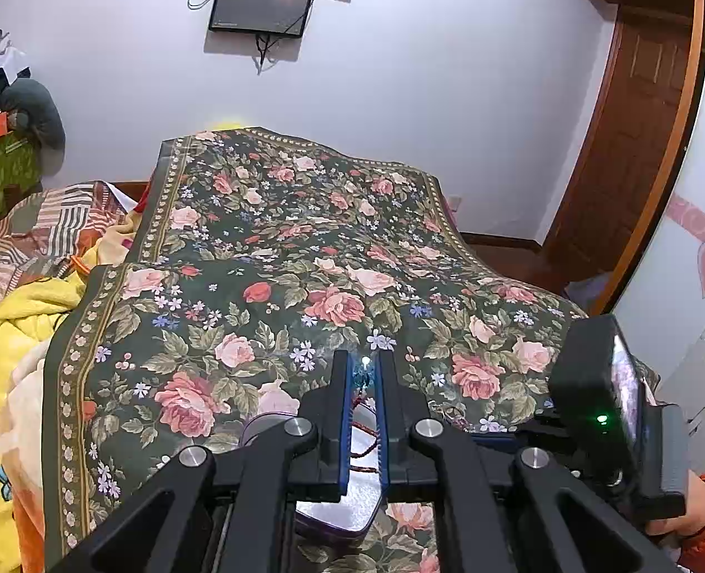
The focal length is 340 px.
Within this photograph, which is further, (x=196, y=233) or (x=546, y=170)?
(x=546, y=170)

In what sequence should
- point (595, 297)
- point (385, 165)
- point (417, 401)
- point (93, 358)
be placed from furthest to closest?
point (595, 297), point (385, 165), point (93, 358), point (417, 401)

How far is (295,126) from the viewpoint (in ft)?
4.658

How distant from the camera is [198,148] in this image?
628mm

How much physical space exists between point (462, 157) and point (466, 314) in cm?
163.2

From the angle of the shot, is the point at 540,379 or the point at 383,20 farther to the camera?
the point at 383,20

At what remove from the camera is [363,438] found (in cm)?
21.9

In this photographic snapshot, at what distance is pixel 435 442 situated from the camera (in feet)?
0.241

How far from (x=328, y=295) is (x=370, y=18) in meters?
1.453

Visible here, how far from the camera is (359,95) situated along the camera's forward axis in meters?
1.400

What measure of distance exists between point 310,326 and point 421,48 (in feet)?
5.164

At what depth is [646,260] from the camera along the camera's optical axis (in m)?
0.961

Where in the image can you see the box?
(343,507)

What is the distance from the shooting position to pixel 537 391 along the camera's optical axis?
0.285 meters

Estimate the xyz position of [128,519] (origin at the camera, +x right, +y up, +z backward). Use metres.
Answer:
(-0.045, -0.046, -0.044)

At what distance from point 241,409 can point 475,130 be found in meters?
1.860

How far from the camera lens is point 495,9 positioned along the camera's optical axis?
121.6cm

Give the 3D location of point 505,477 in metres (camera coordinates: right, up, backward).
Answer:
(0.034, -0.044, -0.063)
